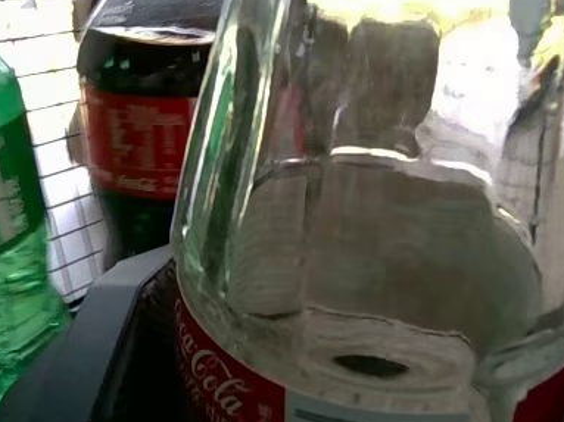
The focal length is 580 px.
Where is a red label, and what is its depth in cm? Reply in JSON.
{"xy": [139, 134], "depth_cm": 16.7}
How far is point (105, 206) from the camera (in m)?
0.181
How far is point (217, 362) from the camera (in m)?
0.062
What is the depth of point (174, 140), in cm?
16.9
